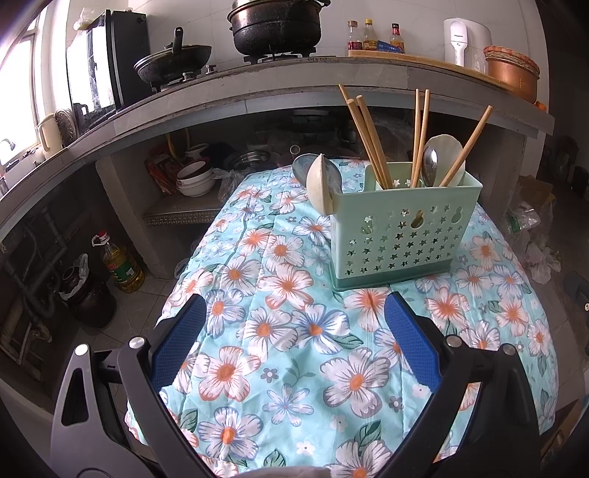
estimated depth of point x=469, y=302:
228 mm
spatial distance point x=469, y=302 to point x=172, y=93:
723 mm
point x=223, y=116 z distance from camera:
503 mm
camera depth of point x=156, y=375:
56 mm
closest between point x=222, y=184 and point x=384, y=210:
point x=384, y=210
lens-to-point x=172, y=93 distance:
420 mm
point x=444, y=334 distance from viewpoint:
205 mm
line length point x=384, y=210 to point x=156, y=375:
218 mm
